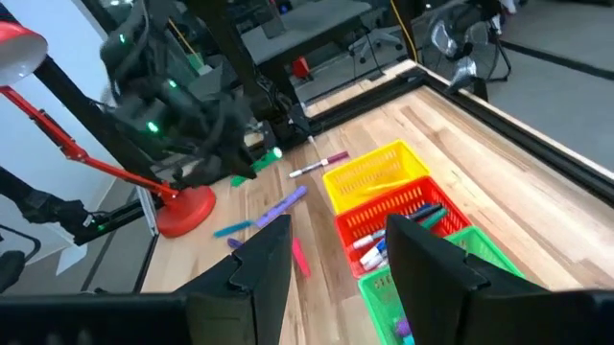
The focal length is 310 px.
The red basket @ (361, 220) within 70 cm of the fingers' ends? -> yes
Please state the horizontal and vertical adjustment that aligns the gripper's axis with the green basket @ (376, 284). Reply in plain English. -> Roughly 6.4 cm right and 19.4 cm down.
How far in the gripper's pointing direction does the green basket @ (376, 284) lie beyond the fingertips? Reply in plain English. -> Approximately 19.7 cm.
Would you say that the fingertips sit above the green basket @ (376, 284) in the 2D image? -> Yes.
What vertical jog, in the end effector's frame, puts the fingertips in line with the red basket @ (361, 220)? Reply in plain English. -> Move 17.5 cm down.
